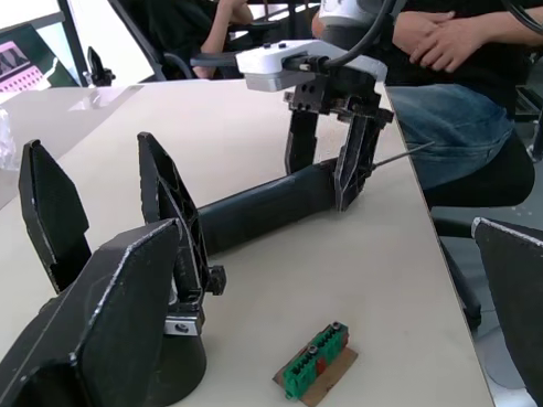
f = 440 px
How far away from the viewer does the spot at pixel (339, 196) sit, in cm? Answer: It's about 34.5 centimeters away.
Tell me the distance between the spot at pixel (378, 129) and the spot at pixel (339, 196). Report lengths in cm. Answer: Just about 6.0 centimeters.
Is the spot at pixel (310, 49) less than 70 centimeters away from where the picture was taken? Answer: yep
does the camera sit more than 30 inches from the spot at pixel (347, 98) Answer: nope
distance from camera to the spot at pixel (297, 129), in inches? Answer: The camera is 14.3 inches from the spot at pixel (297, 129).
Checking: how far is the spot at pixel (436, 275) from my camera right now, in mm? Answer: It's 286 millimeters away.
